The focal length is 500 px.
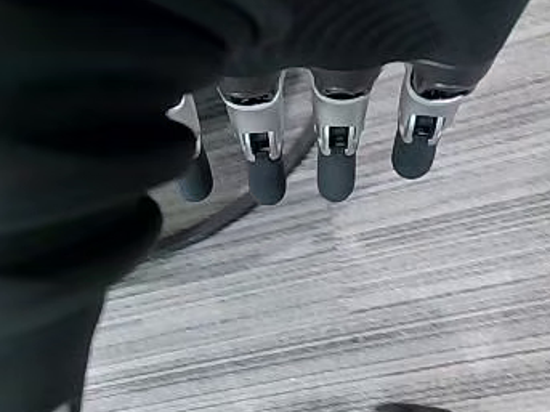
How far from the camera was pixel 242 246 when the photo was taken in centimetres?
63.6

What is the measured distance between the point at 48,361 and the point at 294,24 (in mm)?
62

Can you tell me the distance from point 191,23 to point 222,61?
14 mm

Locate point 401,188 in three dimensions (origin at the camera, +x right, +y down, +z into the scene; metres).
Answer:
(0.153, -0.021, 0.603)

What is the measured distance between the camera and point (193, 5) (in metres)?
0.062

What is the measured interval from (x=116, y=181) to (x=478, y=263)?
1.852 ft

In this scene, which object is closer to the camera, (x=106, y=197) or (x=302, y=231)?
(x=106, y=197)

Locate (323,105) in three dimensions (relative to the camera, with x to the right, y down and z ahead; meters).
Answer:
(0.015, -0.032, 0.158)

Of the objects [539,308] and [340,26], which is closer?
[340,26]

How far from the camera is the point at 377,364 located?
566 millimetres

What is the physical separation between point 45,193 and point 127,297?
2.105 ft

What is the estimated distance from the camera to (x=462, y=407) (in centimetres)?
53.7

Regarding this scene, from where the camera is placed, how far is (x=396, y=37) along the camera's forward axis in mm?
93

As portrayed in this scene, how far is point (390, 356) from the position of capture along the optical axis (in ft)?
1.852

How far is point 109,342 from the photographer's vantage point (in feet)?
2.159

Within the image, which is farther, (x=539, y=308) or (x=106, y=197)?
(x=539, y=308)

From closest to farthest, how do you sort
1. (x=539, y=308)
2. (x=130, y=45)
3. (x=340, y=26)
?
(x=130, y=45), (x=340, y=26), (x=539, y=308)

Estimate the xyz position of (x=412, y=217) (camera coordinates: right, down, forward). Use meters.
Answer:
(0.164, 0.013, 0.592)

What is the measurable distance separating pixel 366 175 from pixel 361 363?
0.222 m

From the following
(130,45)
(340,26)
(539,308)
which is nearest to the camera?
(130,45)

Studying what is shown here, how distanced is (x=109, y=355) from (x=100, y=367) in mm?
20

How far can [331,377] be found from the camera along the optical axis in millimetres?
576

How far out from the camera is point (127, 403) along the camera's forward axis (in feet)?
2.086
